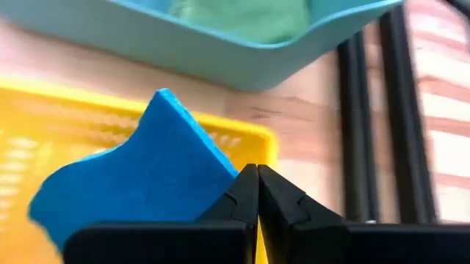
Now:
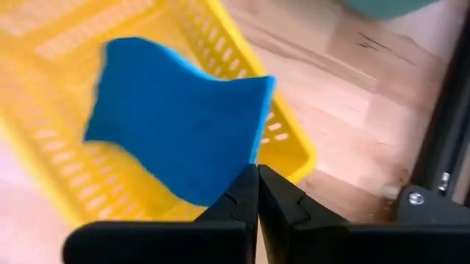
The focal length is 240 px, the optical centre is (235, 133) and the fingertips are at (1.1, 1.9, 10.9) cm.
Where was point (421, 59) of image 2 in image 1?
[314, 113]
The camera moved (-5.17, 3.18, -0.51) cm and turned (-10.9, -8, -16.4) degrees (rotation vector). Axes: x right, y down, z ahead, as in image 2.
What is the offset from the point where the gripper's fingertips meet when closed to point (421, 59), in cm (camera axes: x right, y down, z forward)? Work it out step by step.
In image 1: (314, 113)
Lens distortion: small
Corrected for the turn = (314, 113) rotated by (10.9, 8, 16.4) degrees = (365, 94)
Parallax in x = 365 - 421 = -56 px
Pixels from centre = 365 - 235 = 130 px
Depth = (focal length * move right - pixels from centre * move ahead) / parallax = (240 * (-5.17) - 130 * (-0.51)) / (-56) = (-1240.8 - (-66.3)) / (-56) = -1174.5 / (-56) = 21.0 cm
Right of the camera ≈ 16.6 cm
Down from the camera ≈ -6.5 cm
From the fingertips = (right, down, depth) - fingertips = (16.6, -6.5, 21.0) - (1.1, 1.9, 10.9) = (15.5, -8.4, 10.1) cm
Between the fingers? no
